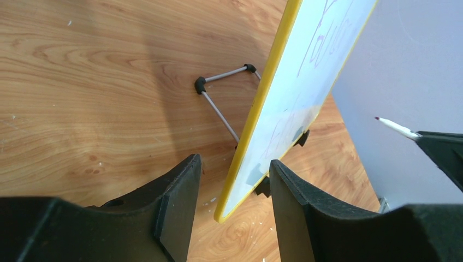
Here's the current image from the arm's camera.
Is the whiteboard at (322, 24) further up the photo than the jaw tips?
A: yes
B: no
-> A
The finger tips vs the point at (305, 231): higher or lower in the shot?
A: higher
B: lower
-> A
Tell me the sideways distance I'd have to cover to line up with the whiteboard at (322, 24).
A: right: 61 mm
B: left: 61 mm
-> A
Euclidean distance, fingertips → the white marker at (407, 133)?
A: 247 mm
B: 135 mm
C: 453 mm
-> A
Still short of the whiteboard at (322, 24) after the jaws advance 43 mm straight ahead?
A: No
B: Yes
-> B
